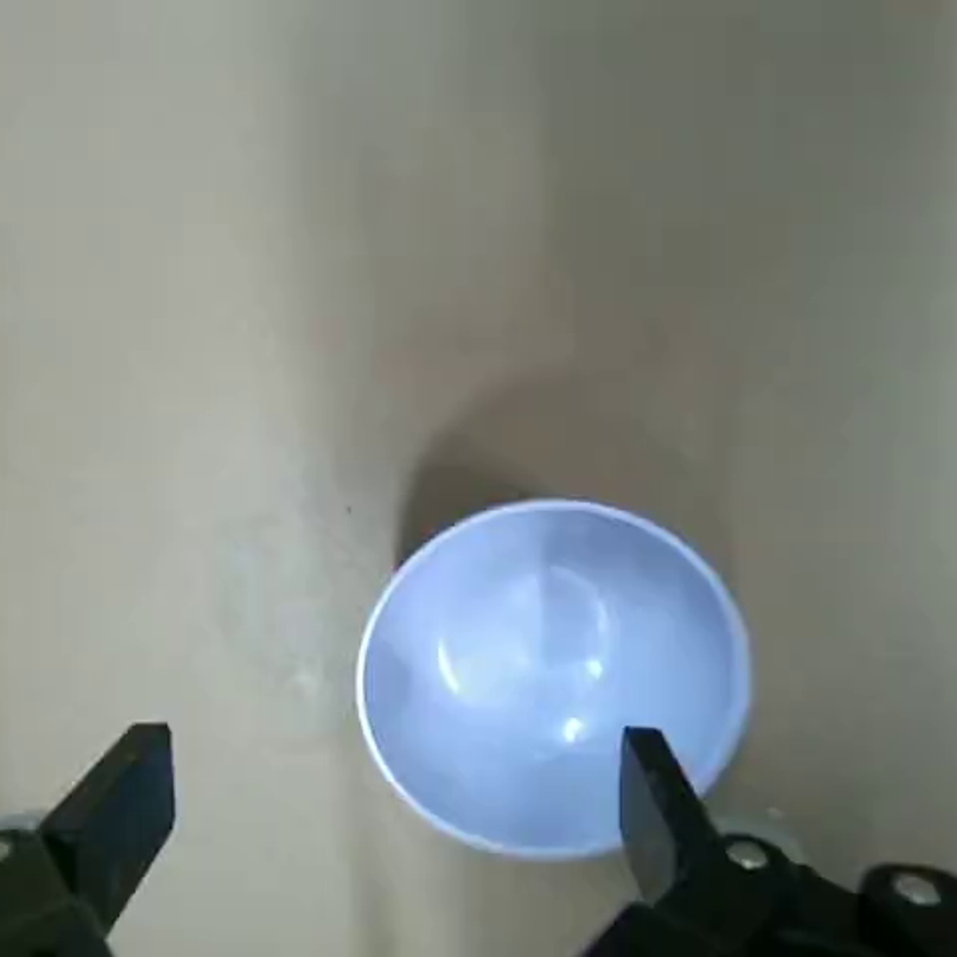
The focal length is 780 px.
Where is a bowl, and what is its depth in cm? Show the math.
Location: (547, 627)
Endpoints: (553, 501), (553, 858)
Size in pixels = 858 - 501 = 357 px
Real size ≈ 12.8 cm
Distance from the camera = focal length · real size / size in pixels = 780 · 12.8 / 357 = 28.0 cm
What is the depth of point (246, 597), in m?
0.309
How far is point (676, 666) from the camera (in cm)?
29.4
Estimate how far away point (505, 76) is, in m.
0.263
